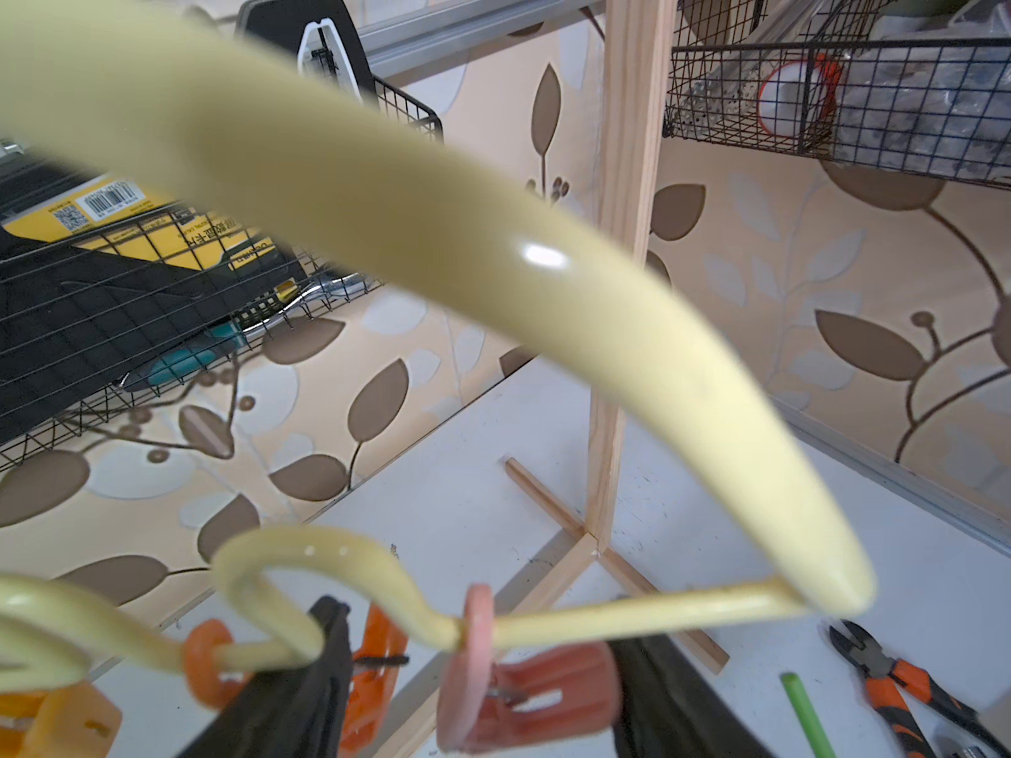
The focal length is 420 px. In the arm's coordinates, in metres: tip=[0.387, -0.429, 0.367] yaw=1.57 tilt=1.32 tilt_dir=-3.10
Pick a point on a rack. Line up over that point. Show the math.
Rack: at (961, 108)
Where the gripper would land: (478, 617)
Gap right in the picture ≈ 0.266 m
Gap up in the picture ≈ 0.222 m
Picture right, in the arm's axes = (cos(yaw), sin(yaw)) = (cos(1.57), sin(1.57)) = (0.001, 1.000)
Picture up, in the arm's axes = (-sin(yaw), cos(yaw)) = (-1.000, 0.001)
Move = gap right × picture right + gap up × picture up = 0.266 × (0.001, 1.000) + 0.222 × (-1.000, 0.001) = (-0.222, 0.266) m
New position = tip + move = (0.387, -0.429) + (-0.222, 0.266) = (0.165, -0.163) m
Distance to move = √((-0.222)² + 0.266²) = 0.346 m
Lined up before the move (within 0.02 m)? 0.346 ≥ 0.02, so no
